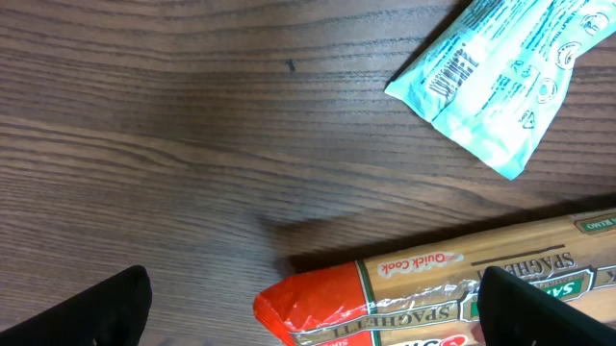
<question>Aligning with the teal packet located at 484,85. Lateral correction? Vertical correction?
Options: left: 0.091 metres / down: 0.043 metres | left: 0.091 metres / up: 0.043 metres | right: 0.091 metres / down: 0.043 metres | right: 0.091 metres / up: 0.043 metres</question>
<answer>right: 0.091 metres / up: 0.043 metres</answer>
